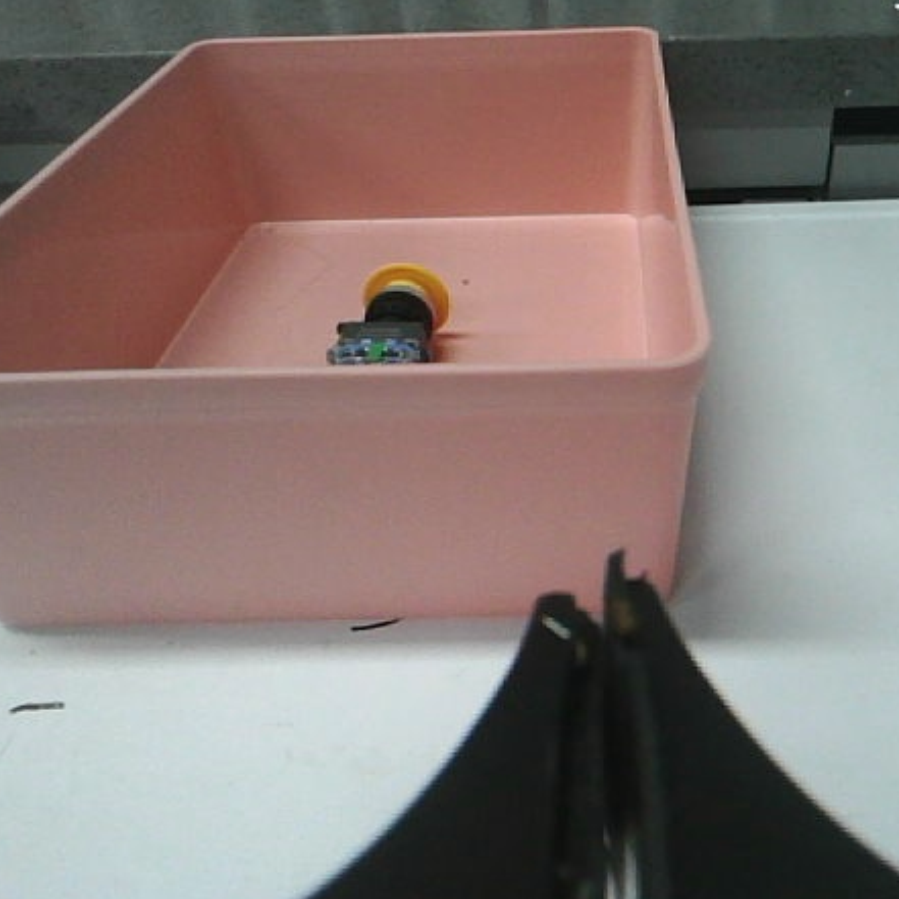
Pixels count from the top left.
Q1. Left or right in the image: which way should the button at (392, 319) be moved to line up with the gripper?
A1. right

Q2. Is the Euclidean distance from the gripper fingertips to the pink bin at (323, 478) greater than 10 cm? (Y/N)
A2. Y.

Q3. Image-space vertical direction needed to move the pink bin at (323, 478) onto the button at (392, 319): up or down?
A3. up

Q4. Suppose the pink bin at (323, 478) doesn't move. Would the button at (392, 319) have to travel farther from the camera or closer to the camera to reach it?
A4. closer

